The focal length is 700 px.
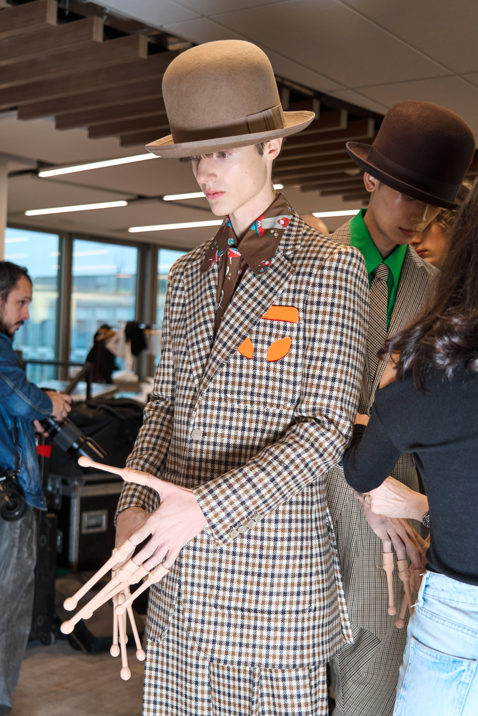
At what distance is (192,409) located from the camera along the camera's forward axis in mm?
1316

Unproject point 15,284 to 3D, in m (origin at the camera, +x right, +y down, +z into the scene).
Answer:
(-1.07, -0.35, 3.34)

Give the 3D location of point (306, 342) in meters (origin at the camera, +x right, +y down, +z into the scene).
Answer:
(0.12, -0.03, 1.24)

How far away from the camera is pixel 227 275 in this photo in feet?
4.58

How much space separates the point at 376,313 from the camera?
1636 mm

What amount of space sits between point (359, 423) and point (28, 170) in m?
6.66

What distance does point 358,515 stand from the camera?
1607 millimetres

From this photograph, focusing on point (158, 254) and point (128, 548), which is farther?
point (158, 254)

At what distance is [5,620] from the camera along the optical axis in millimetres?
3010

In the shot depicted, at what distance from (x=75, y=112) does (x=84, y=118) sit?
0.19 m

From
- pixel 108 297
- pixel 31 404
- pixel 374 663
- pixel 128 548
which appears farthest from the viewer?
pixel 108 297

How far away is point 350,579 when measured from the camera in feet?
5.26

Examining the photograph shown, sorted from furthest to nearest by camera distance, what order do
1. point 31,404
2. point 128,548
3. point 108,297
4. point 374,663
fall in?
1. point 108,297
2. point 31,404
3. point 374,663
4. point 128,548

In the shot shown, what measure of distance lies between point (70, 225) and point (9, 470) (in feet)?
27.6

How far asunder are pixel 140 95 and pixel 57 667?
3334 mm

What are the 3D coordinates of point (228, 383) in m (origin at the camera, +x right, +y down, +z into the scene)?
(-0.02, 0.05, 1.26)

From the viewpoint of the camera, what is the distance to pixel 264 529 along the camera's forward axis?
4.09 feet

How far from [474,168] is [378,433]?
525 cm

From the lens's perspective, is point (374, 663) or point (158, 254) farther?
point (158, 254)

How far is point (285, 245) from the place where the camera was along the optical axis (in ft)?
4.37

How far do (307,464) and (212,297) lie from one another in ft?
1.30

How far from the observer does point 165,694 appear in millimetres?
1308

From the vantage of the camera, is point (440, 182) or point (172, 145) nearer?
point (172, 145)
